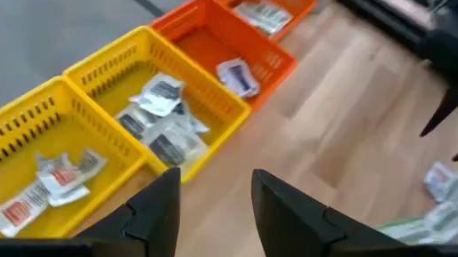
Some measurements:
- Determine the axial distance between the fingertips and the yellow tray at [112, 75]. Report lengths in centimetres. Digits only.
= 22.8
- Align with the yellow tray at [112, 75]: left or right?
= left
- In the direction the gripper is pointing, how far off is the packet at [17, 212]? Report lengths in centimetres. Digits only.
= 10.8
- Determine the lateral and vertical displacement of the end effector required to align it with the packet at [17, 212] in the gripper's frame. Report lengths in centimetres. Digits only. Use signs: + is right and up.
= [-15.8, -8.8]
